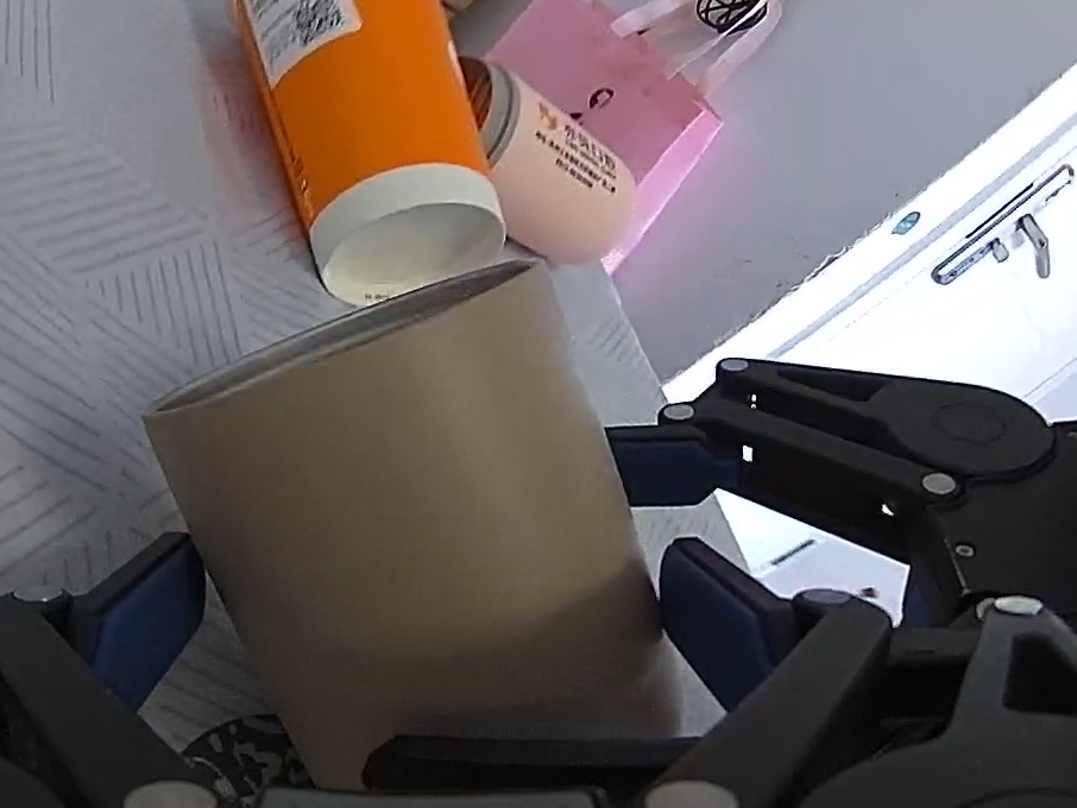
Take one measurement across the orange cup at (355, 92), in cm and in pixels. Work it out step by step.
Physical size ~ 6.2 cm
Edge pixels: (270, 122), (455, 59)
Size in pixels = sqrt((455 - 270)**2 + (122 - 59)**2) = 195 px
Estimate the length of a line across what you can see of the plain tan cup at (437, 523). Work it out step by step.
Physical size ~ 6.4 cm
Edge pixels: (224, 599), (611, 462)
Size in pixels = sqrt((611 - 224)**2 + (599 - 462)**2) = 411 px
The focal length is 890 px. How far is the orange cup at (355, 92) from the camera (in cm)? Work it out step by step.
Depth = focal length * physical size / size in pixels = 890 * 6.2 / 195 = 28.3 cm
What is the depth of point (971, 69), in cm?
73.6
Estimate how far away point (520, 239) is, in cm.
38.5
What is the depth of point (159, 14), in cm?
29.9
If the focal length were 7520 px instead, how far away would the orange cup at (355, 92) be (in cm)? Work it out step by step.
Depth = focal length * physical size / size in pixels = 7520 * 6.2 / 195 = 239.1 cm
